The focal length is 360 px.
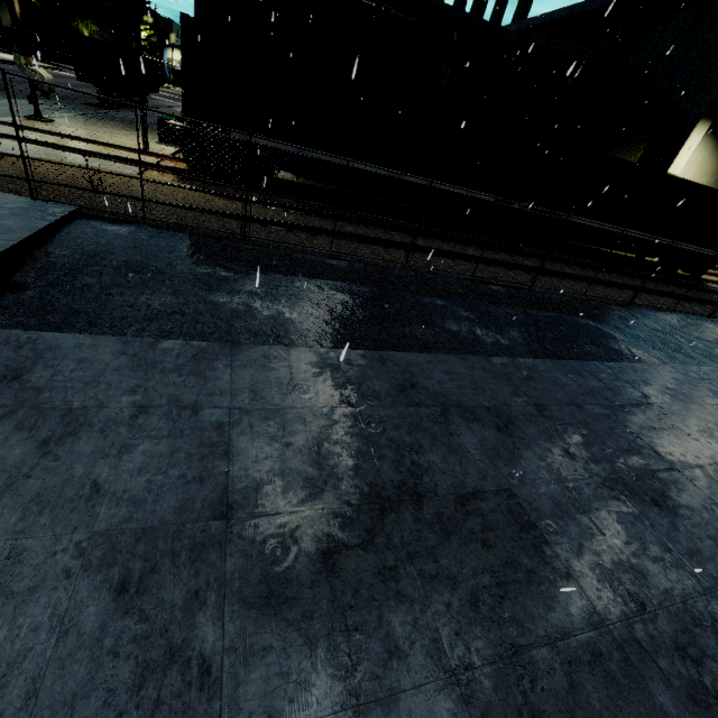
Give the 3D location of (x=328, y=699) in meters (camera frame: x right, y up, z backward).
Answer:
(-0.18, -1.94, -2.05)

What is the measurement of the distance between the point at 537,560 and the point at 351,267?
713 cm

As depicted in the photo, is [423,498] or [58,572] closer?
[58,572]

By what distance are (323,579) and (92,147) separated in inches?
625

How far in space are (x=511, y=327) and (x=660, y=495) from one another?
4.74 m

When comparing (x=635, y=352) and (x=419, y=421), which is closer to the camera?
(x=419, y=421)

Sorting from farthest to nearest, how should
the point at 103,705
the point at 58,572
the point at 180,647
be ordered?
the point at 58,572, the point at 180,647, the point at 103,705

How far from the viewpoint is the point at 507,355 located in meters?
7.41

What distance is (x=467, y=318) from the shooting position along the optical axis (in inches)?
317

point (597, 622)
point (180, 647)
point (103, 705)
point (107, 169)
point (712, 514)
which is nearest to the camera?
point (103, 705)

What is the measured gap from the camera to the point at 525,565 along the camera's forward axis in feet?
9.96

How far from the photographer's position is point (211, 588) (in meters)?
2.37

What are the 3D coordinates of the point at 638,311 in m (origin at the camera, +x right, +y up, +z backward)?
(9.47, 1.61, -12.15)

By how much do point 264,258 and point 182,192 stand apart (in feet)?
14.1

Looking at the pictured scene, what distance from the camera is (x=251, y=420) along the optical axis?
12.1ft

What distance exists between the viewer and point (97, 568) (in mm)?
2309

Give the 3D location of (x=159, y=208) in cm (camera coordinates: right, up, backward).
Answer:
(-464, 351, -836)

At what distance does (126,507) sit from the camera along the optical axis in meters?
2.66

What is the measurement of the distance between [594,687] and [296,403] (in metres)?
3.28

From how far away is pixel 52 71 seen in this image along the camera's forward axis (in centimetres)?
4066

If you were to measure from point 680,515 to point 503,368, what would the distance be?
9.06 ft

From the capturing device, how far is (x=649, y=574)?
325 cm

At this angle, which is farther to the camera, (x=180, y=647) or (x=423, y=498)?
(x=423, y=498)
